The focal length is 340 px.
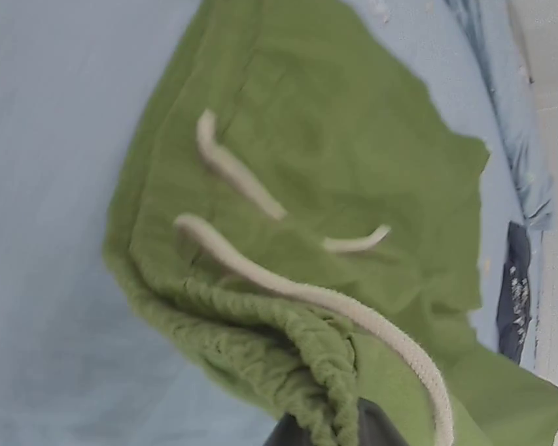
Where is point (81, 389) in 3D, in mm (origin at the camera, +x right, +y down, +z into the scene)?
(-89, 72, 131)

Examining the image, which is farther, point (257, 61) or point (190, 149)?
point (257, 61)

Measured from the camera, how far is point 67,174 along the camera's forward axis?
0.134 m

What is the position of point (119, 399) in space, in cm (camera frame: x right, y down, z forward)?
(-7.6, 8.1, 14.1)

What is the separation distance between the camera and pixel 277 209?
0.180 metres

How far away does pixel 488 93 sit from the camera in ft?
2.037

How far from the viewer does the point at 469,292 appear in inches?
16.22

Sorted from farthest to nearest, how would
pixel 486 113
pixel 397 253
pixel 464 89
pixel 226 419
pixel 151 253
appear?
pixel 486 113 > pixel 464 89 > pixel 397 253 > pixel 226 419 > pixel 151 253

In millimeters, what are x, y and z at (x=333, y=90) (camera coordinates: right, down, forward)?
(32, -82, 197)

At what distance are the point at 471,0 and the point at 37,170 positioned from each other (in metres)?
0.698

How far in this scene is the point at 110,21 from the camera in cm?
14.5

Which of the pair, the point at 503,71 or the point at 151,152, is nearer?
the point at 151,152

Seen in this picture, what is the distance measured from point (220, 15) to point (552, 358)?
1351 millimetres

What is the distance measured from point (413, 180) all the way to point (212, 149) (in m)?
0.171

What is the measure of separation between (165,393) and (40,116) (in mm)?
139

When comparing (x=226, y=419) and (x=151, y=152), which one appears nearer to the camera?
(x=151, y=152)

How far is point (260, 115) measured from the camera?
17.8 cm

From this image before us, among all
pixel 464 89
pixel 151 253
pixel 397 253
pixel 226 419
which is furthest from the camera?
pixel 464 89

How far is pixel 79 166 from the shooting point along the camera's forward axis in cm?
13.7

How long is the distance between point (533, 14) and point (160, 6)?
6.656ft

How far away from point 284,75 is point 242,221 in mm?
89

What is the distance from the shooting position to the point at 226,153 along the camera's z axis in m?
0.164

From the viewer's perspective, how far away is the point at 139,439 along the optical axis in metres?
0.144
